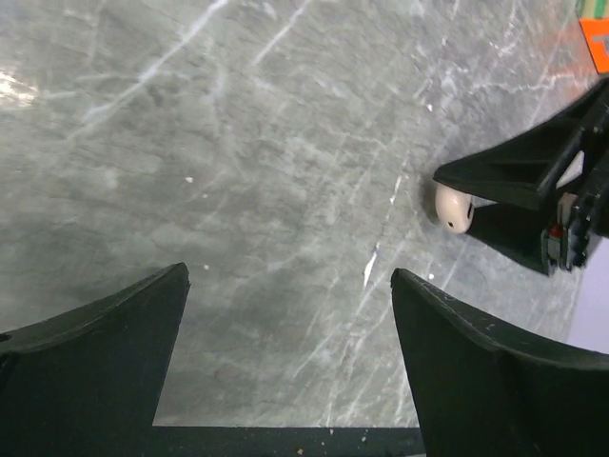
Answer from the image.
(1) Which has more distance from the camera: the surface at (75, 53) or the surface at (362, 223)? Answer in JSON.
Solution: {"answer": "surface at (362, 223)"}
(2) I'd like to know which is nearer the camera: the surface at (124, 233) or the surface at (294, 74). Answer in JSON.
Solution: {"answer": "surface at (124, 233)"}
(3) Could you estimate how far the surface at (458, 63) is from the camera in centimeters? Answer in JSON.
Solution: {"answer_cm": 31.5}
